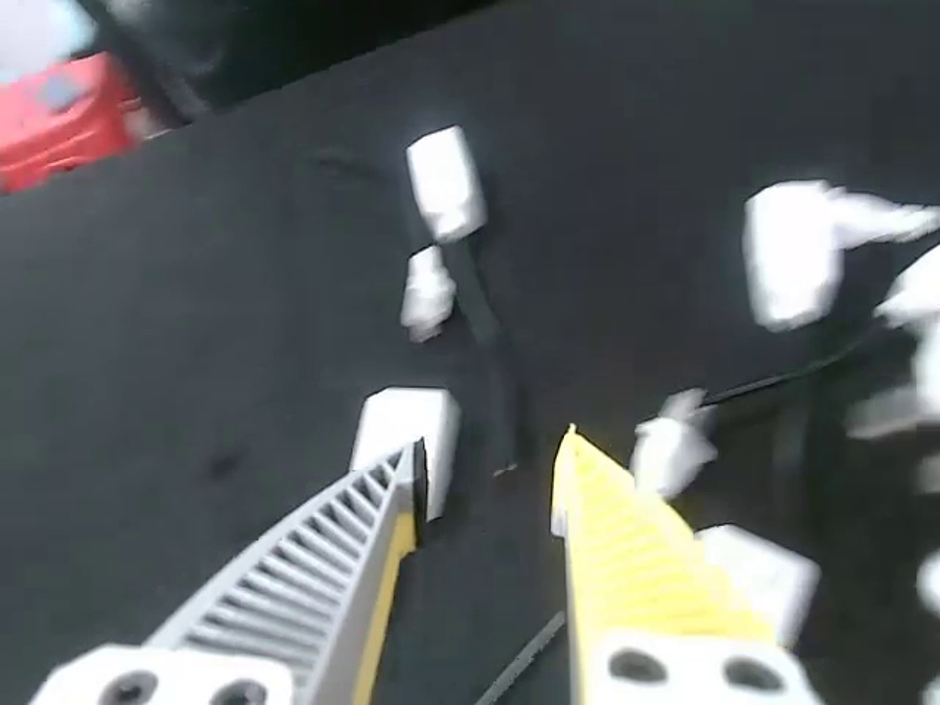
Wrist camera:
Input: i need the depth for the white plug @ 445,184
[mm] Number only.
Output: 341
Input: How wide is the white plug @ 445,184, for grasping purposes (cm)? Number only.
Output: 3.6
